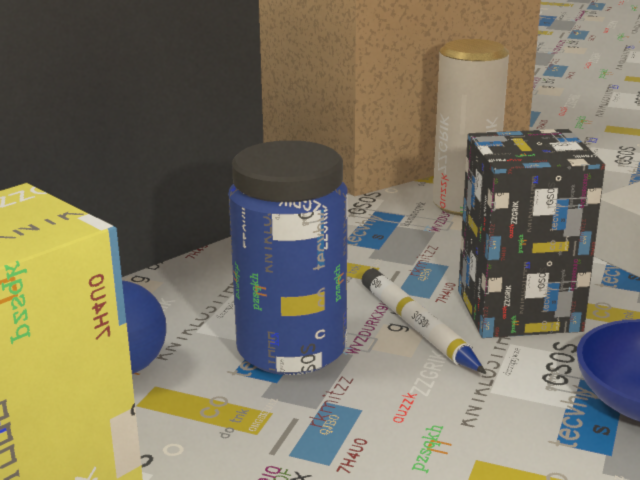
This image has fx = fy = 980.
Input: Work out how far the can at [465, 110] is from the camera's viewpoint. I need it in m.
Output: Approx. 0.754 meters.
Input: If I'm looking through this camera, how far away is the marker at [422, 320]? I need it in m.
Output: Approx. 0.619 meters.
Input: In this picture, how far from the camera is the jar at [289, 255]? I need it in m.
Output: Approx. 0.546 meters.
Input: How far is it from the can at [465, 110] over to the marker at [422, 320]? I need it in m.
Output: Approx. 0.207 meters.
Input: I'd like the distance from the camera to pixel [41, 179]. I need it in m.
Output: Approx. 0.632 meters.
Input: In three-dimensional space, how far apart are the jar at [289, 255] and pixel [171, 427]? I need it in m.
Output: Approx. 0.115 meters.
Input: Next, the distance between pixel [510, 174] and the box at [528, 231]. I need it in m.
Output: Approx. 0.040 meters.
